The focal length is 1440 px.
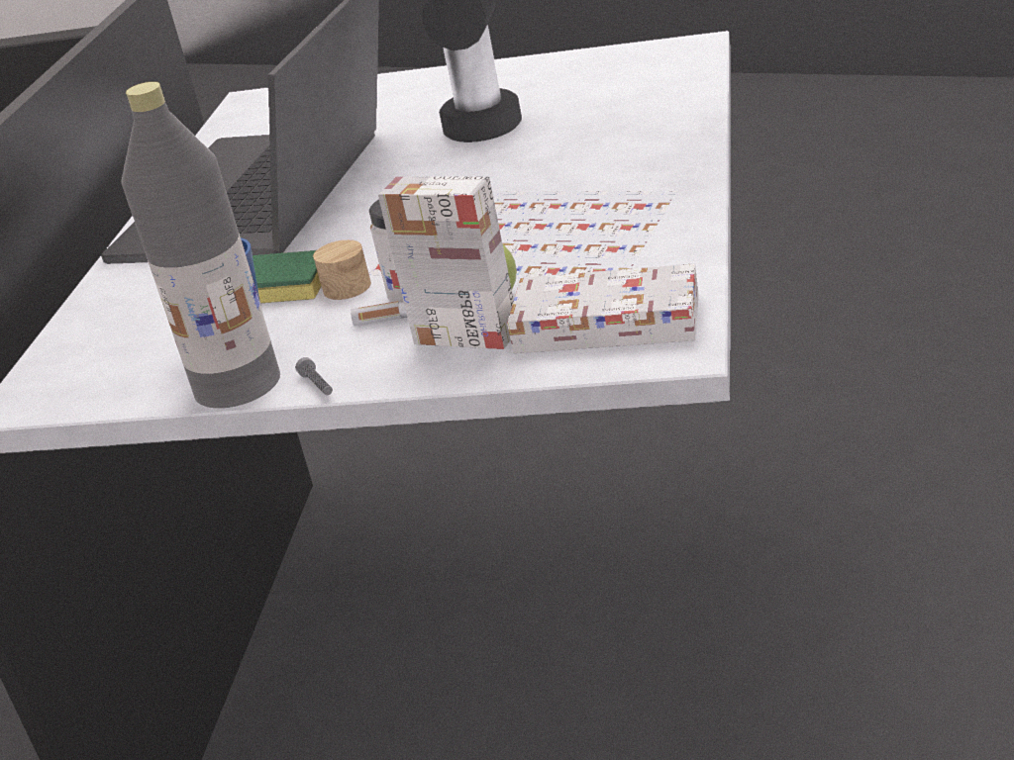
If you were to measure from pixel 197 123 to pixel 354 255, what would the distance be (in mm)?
814

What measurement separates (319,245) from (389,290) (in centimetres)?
20.9

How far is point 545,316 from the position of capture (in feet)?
4.467

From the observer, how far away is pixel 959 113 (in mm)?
3512

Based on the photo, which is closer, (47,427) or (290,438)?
(47,427)

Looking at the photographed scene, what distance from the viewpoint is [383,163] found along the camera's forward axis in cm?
185.2

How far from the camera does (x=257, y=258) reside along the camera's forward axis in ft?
5.280

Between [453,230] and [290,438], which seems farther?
[290,438]

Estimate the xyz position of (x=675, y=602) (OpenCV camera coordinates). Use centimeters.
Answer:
(25.6, 33.8, 217.9)

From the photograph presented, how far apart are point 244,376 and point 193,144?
228 mm

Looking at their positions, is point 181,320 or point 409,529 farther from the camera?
point 409,529

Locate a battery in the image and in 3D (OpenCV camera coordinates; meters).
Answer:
[378, 313], at (-0.132, -0.069, 1.474)

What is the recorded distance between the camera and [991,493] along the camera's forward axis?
89.30 inches

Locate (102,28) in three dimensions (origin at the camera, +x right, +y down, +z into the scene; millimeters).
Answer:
(-549, -478, 1949)

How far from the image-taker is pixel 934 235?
301.3 centimetres

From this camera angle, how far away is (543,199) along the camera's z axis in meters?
1.673

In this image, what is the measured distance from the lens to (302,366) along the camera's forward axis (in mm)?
1406

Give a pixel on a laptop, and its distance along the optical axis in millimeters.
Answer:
(302, 135), 1656 millimeters

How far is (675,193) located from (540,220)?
0.157 meters
